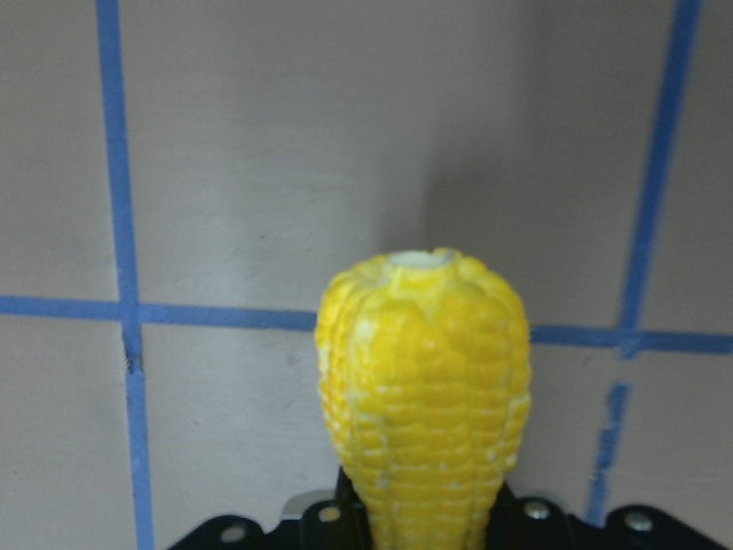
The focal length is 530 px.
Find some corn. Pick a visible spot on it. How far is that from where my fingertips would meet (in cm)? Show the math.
Where the fingertips would meet: at (410, 467), depth ≈ 16.0 cm
Corn: at (424, 332), depth ≈ 11.8 cm
Forward = object depth - fingertip depth = 11.8 - 16.0 = -4.2 cm
Right of the fingertips ≈ 0.0 cm
Down from the fingertips ≈ -4.5 cm
Straight-line distance = sqrt(forward^2 + right^2 + down^2) = sqrt((-4.2)^2 + 0.0^2 + (-4.5)^2) = 6.2 cm
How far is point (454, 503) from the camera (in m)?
0.12
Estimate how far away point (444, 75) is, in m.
0.23
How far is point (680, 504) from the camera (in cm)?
27.5
